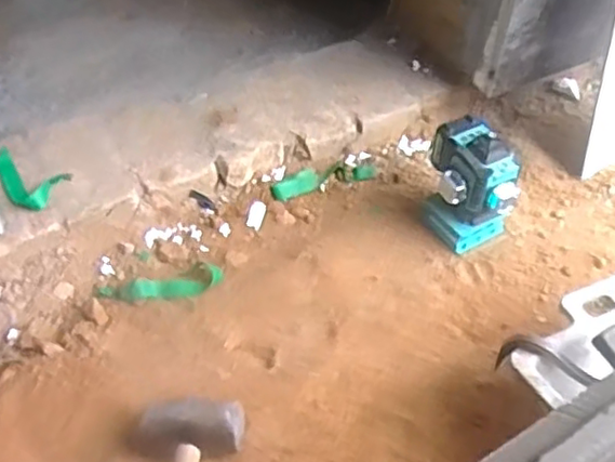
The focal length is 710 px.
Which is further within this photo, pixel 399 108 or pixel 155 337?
pixel 399 108

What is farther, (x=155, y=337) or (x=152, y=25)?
(x=152, y=25)

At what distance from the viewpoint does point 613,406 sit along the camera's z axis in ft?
1.518

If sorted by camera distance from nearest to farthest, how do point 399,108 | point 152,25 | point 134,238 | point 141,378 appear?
point 141,378 → point 134,238 → point 399,108 → point 152,25

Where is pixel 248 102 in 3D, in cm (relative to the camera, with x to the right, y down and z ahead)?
(-10.2, -22.1, 121.7)

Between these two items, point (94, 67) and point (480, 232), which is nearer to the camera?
point (480, 232)

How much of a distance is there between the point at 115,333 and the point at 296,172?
400 mm

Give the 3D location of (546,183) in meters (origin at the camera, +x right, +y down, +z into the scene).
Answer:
(0.398, -0.079, 1.190)

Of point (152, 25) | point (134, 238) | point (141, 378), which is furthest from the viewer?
point (152, 25)

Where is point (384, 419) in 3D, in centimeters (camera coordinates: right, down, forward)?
(9.6, 23.5, 88.3)

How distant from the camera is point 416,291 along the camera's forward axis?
1018mm

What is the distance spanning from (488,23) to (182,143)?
0.536 metres

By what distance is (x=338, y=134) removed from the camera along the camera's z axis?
46.70 inches

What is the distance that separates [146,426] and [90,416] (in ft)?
0.370

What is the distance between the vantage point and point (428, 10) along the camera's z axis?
130.0 centimetres

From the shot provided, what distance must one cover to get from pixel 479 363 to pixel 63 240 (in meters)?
0.606

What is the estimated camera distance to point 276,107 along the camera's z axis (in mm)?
1214

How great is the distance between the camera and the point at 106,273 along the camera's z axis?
1.031 m

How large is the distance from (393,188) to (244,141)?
255 mm

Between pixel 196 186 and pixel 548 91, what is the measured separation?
0.721 metres

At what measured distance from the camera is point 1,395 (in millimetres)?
849

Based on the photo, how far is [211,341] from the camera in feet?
3.106

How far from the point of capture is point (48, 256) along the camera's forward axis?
1.004 m
